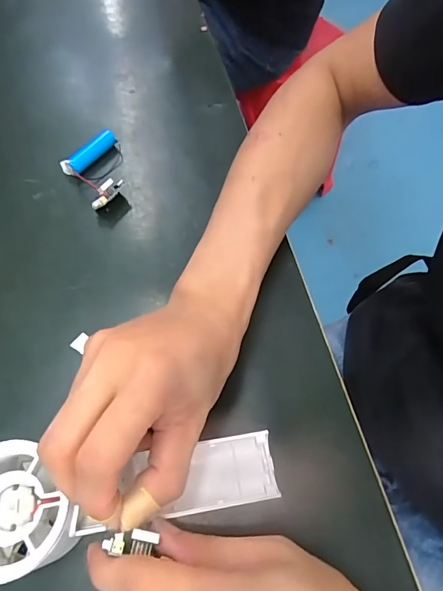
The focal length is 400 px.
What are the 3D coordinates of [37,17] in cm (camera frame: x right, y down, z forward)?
(-21.7, -32.7, 47.0)

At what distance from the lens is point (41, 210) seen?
13.09 inches

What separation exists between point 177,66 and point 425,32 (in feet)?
0.83

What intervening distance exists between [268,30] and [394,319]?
2.278ft

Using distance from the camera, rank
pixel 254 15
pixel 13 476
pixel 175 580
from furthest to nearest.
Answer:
pixel 254 15, pixel 13 476, pixel 175 580

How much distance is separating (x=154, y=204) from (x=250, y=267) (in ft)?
0.40

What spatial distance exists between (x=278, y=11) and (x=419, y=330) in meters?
0.73

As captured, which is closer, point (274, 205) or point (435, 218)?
point (274, 205)

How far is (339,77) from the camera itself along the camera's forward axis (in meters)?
0.29

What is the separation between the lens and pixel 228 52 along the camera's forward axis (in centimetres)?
79.5

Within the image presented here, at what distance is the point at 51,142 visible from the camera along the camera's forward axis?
0.38 meters

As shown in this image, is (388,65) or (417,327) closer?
(388,65)

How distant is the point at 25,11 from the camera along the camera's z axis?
0.47 meters

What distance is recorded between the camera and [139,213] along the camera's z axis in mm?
331

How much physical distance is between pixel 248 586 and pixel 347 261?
48.4 centimetres

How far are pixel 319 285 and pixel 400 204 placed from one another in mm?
154

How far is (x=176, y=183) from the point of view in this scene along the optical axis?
35.1 cm

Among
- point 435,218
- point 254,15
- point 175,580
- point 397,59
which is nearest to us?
point 175,580

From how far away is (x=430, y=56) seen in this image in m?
0.25

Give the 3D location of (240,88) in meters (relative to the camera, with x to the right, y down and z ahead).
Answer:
(0.041, -0.444, 0.856)

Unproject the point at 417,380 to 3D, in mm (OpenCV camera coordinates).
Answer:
(187, 81, 381)

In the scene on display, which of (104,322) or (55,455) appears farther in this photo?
(104,322)

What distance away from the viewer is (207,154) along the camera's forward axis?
0.37 meters
